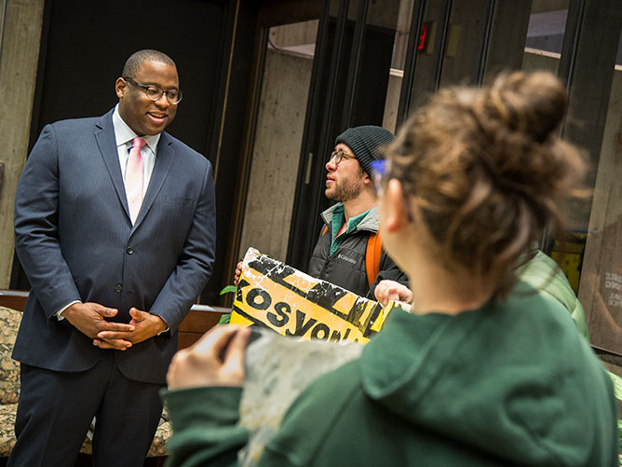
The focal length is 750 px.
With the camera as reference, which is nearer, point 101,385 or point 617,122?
point 101,385

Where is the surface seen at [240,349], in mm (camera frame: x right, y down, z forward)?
(-83, 137, 892)

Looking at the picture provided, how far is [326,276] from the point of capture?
8.51ft

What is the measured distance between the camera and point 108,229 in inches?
93.5

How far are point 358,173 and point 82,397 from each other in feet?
4.05

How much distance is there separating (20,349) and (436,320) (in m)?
1.95

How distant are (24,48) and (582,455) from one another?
593cm

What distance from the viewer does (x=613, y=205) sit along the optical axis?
10.5 feet

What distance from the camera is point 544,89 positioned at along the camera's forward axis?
737mm

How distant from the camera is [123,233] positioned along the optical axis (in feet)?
7.86

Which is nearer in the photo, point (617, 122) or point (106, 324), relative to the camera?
point (106, 324)

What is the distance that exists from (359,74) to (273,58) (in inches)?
68.0

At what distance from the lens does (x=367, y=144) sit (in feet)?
9.27

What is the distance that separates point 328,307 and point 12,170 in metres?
4.67

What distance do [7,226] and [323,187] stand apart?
2589mm

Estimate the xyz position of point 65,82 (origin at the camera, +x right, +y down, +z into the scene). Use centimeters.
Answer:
(-196, -120, 602)

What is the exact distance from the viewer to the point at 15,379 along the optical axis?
359 cm

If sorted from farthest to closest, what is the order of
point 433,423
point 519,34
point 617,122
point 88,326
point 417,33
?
point 417,33, point 519,34, point 617,122, point 88,326, point 433,423

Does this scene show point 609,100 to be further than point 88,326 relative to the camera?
Yes

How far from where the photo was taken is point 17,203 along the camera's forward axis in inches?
94.4

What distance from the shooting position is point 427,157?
2.45 ft

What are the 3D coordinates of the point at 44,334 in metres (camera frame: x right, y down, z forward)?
(-0.84, 0.32, 2.37)

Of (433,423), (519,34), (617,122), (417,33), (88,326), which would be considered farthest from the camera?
(417,33)
